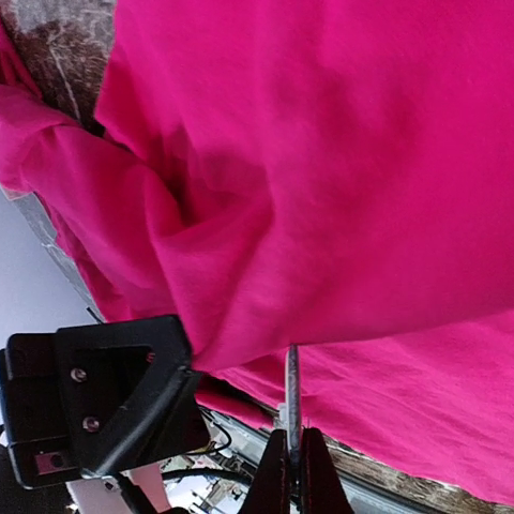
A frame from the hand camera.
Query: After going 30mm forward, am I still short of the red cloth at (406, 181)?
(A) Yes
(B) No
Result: (B) No
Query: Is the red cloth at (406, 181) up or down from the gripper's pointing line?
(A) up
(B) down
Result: (A) up
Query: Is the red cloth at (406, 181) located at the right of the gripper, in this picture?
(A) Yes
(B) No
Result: (A) Yes
